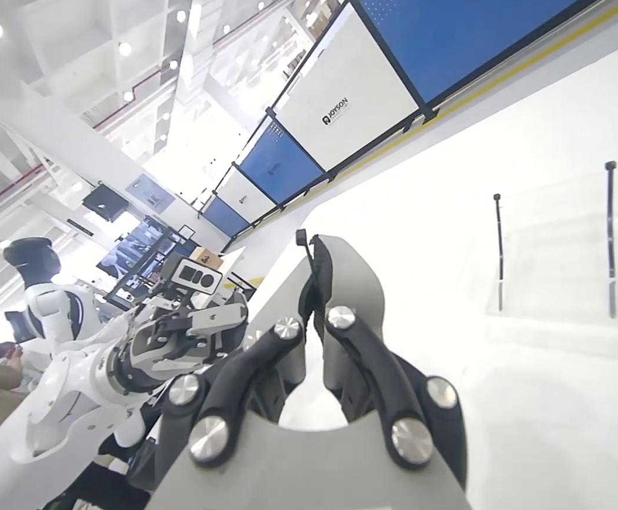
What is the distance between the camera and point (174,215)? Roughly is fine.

~428 centimetres

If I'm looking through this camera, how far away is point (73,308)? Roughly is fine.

~119 centimetres

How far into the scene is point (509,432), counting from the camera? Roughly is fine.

~15 centimetres

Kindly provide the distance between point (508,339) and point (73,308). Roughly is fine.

~153 centimetres

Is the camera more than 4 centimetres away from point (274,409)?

yes

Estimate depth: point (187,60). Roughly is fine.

~450 centimetres

